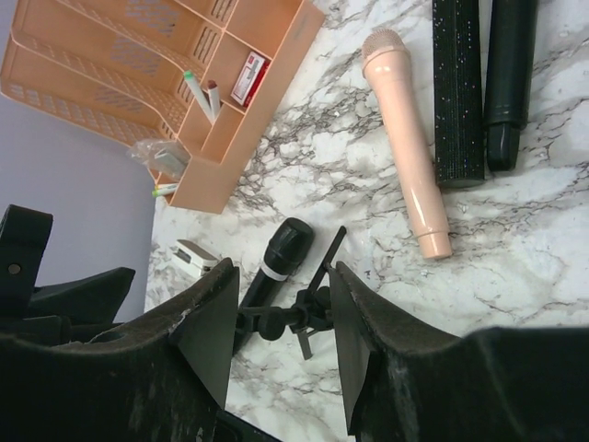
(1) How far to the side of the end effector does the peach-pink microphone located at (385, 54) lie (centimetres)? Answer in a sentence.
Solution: Measured sideways from the fingers, the position of the peach-pink microphone located at (385, 54) is 9.2 centimetres to the right.
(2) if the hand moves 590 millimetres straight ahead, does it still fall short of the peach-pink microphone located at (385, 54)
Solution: no
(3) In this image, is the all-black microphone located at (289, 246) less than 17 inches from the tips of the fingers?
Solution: yes
